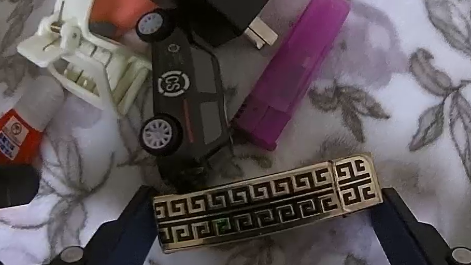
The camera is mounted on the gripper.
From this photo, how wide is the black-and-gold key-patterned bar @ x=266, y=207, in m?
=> 0.02 meters
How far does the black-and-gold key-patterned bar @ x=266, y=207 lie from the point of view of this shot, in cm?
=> 10 centimeters
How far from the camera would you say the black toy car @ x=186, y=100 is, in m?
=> 0.10 meters
